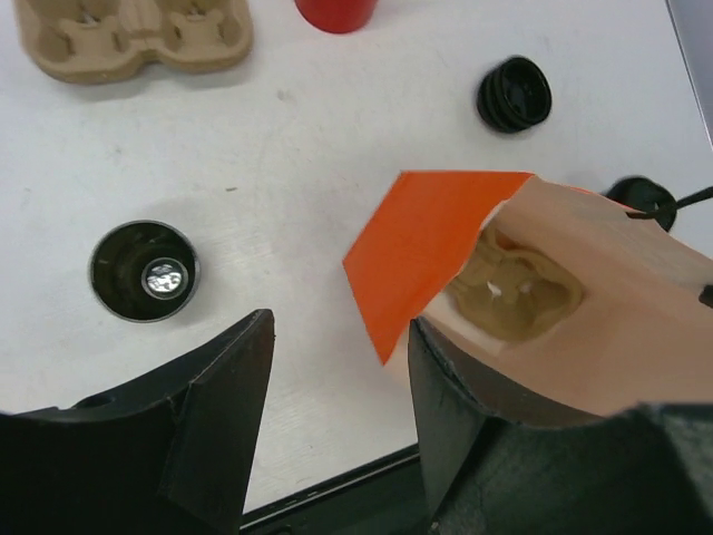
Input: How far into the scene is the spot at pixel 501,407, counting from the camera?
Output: 2.9 inches.
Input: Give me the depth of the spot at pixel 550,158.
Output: 23.4 inches.
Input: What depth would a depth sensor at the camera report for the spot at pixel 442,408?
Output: 3.6 inches.
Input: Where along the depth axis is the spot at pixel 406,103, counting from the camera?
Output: 21.7 inches.
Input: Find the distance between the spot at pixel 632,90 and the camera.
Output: 25.1 inches.
